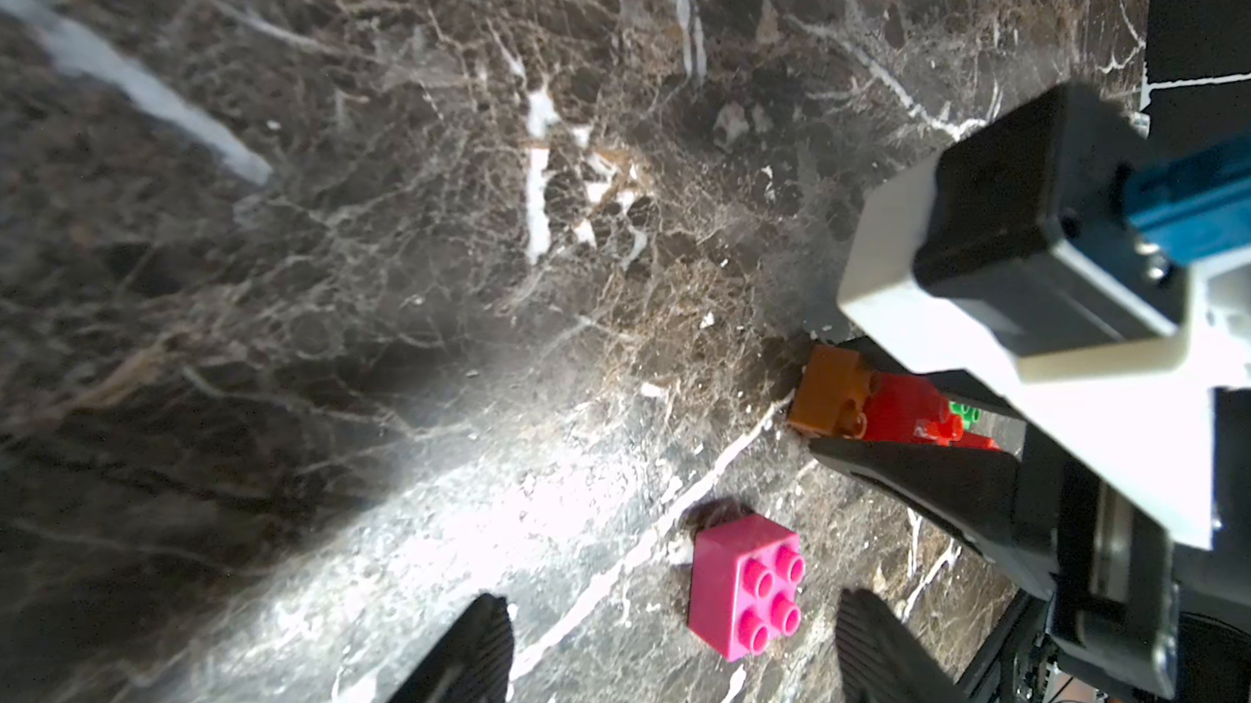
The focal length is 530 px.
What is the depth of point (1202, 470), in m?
0.10
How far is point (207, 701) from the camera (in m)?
0.10
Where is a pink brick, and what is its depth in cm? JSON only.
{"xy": [750, 566], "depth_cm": 16.7}
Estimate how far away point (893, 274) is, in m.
0.10
